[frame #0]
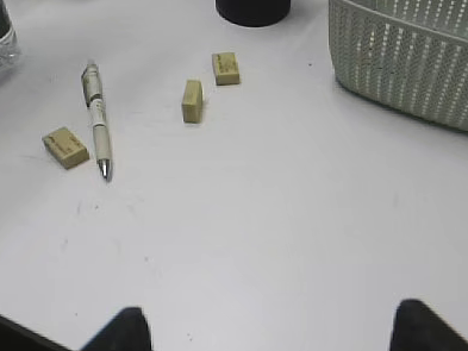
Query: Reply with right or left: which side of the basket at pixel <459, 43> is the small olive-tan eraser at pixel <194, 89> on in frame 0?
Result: Left
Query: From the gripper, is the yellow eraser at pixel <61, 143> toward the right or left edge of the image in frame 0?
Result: Left
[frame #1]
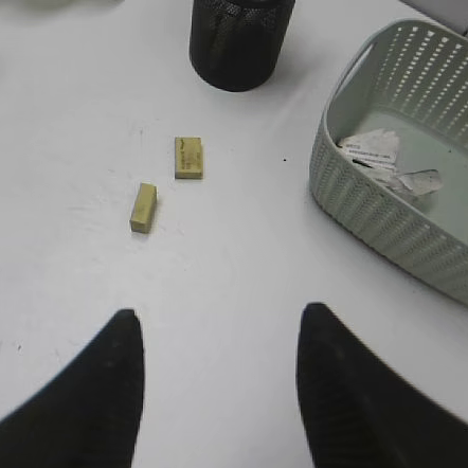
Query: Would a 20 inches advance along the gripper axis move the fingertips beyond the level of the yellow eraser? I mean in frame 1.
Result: Yes
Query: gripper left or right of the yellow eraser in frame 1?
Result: Right
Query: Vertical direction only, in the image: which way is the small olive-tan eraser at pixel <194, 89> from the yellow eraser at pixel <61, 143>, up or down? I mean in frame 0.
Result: Up
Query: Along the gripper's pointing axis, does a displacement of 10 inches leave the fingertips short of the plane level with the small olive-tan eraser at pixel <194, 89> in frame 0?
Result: Yes
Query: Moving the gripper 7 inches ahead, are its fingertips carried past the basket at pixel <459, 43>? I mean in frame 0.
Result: No
